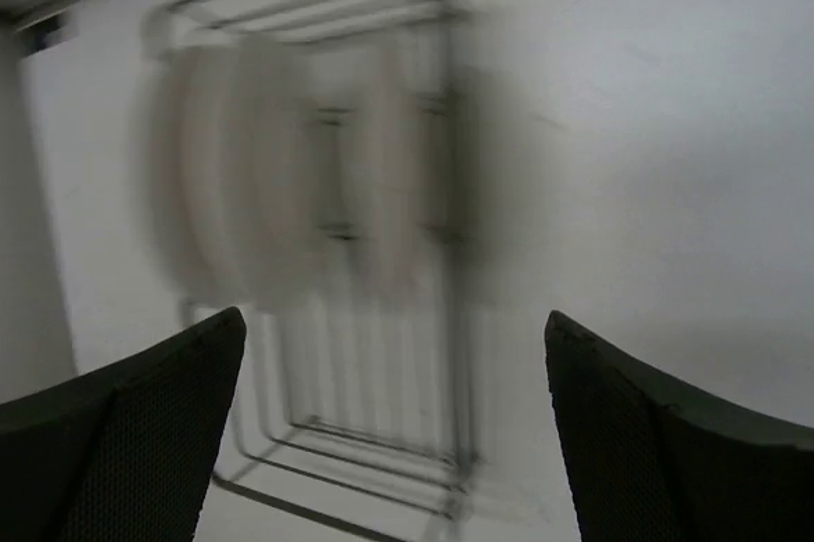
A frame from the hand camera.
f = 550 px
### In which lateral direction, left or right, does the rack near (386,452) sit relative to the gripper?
Relative to the end effector, the rack near (386,452) falls on the left.

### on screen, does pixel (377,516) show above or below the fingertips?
Pixel (377,516) appears below the fingertips in the picture.

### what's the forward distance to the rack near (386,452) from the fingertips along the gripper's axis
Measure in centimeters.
The rack near (386,452) lies ahead of the gripper tips, along the gripper axis, by 10.6 cm.

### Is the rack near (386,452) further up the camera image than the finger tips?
No.

